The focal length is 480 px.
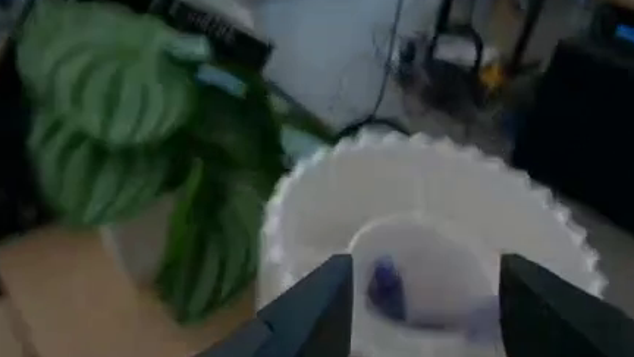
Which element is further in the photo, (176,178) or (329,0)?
(329,0)

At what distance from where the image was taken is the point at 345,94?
2.115 metres

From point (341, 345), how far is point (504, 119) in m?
2.175

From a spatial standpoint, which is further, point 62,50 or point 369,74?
point 369,74

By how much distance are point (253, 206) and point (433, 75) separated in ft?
7.184

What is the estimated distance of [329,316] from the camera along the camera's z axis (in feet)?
0.242

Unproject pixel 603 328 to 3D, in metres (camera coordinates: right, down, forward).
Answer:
(0.040, 0.021, 0.062)

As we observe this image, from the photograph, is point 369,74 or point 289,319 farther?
point 369,74

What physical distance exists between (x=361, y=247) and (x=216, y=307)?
0.075 metres

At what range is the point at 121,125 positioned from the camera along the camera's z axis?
0.621 ft

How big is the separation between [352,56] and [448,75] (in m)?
0.511

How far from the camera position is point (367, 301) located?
0.520ft

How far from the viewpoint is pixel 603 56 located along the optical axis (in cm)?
155.1

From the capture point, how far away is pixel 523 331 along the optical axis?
79 mm

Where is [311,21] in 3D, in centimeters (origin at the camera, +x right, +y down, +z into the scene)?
(-2.1, -88.9, 272.3)

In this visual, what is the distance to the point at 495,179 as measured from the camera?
18.3 cm

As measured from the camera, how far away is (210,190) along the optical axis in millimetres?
204

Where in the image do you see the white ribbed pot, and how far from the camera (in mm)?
(418,272), 165 mm
